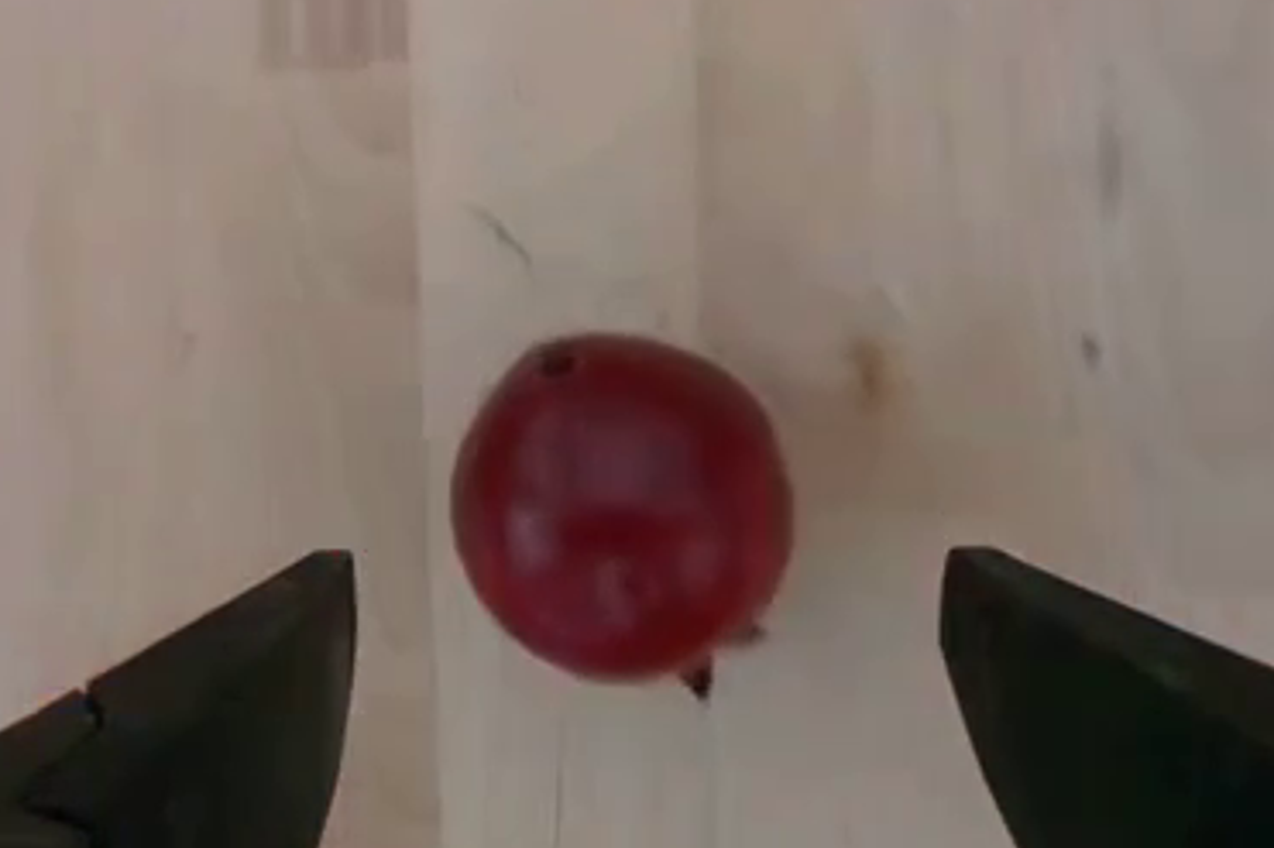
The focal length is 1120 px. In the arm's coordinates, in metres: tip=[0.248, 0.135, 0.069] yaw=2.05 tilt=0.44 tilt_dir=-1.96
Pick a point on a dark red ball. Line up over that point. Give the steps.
Dark red ball: pixel (623, 509)
Where the gripper would land: (699, 550)
Gap right in the picture ≈ -0.009 m
Gap up in the picture ≈ 0.006 m
Picture right, in the arm's axes = (cos(yaw), sin(yaw)) = (cos(2.05), sin(2.05)) = (-0.461, 0.887)
Picture up, in the arm's axes = (-sin(yaw), cos(yaw)) = (-0.887, -0.461)
Move = gap right × picture right + gap up × picture up = -0.009 × (-0.461, 0.887) + 0.006 × (-0.887, -0.461) = (-0.001, -0.011) m
Goal = tip + move = (0.248, 0.135) + (-0.001, -0.011) = (0.247, 0.124) m
Distance to move = √((-0.001)² + (-0.011)²) = 0.011 m
Already lined up (within 0.02 m)? 0.011 < 0.02, so yes
